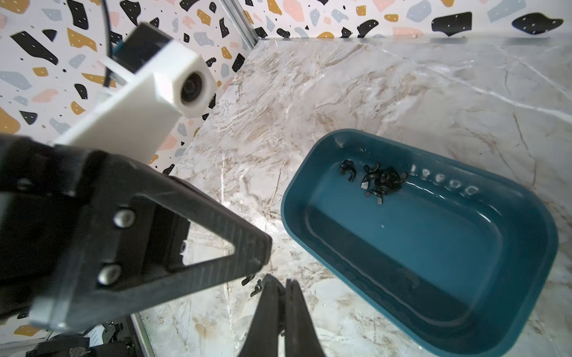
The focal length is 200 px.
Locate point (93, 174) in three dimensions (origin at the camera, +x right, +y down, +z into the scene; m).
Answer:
(-0.077, -0.001, 0.079)

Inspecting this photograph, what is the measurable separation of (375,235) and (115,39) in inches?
25.32

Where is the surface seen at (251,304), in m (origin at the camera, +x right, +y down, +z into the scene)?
(-0.055, 0.185, 0.319)

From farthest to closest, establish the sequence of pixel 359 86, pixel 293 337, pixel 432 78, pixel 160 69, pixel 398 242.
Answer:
pixel 359 86, pixel 432 78, pixel 398 242, pixel 160 69, pixel 293 337

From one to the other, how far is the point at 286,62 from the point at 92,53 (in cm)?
43.0

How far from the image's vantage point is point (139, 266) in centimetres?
8.7

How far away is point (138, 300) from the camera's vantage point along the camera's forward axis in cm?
7.7

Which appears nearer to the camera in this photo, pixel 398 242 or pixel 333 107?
pixel 398 242

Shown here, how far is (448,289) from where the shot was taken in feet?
0.74

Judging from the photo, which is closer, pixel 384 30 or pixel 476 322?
pixel 476 322

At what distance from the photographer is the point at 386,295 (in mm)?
243

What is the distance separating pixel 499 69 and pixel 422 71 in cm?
9.1

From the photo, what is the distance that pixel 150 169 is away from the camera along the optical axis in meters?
0.09

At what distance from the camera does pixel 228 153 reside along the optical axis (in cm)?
48.2

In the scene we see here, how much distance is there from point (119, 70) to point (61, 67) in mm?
503

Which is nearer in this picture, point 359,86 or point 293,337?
point 293,337

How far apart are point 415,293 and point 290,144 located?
290 millimetres

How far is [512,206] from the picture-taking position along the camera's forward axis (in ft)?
0.64

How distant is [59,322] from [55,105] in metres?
0.57

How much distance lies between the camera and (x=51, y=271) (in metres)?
0.07

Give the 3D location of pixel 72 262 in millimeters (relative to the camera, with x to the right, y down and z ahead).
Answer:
(-78, 29, 73)

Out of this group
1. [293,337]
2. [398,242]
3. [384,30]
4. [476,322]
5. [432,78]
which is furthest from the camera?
[384,30]

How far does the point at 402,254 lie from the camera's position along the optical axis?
255 mm
